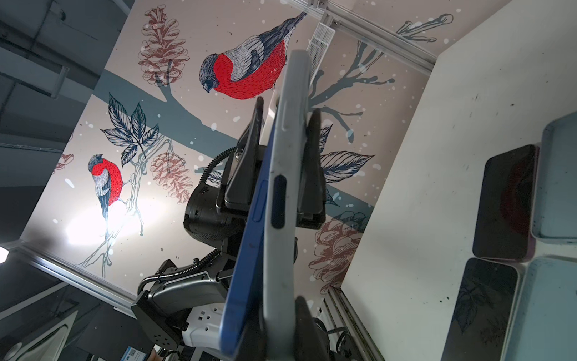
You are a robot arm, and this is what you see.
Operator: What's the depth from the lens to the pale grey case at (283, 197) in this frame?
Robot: Looks like 93mm.
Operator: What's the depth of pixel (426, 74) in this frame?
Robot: Looks like 779mm.
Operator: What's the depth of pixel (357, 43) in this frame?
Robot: Looks like 775mm.
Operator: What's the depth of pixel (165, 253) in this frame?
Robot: Looks like 749mm.
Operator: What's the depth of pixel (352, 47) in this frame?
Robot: Looks like 775mm.
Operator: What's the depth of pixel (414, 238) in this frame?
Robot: Looks like 488mm.
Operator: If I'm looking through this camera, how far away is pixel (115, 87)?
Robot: 737mm.
